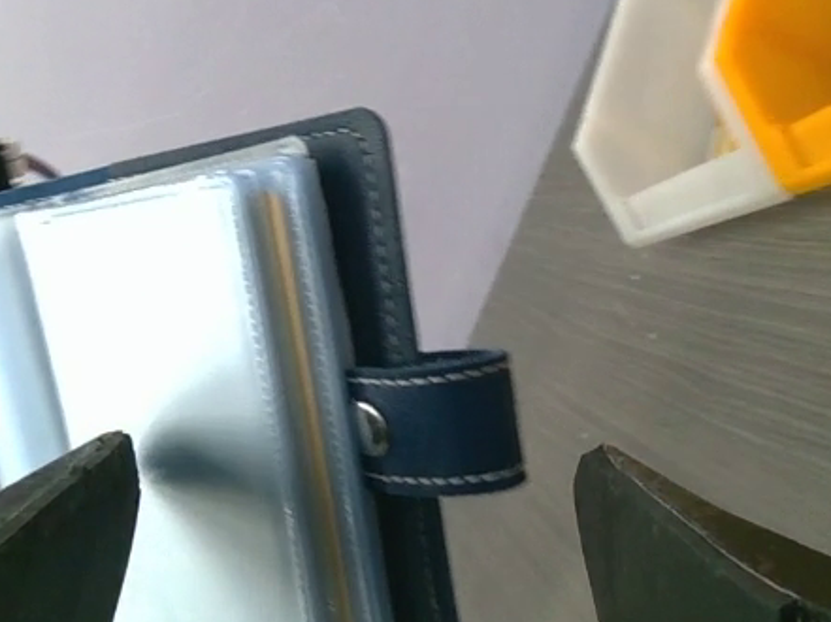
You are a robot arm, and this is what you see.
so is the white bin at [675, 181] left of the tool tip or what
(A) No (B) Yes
A
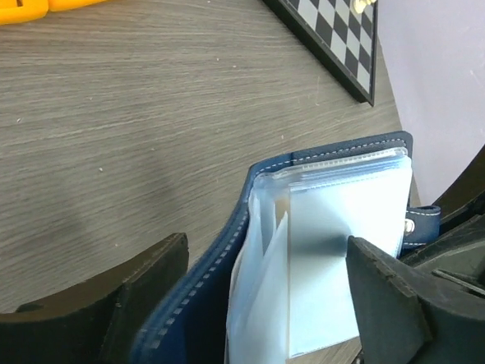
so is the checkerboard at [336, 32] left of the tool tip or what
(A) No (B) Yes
A
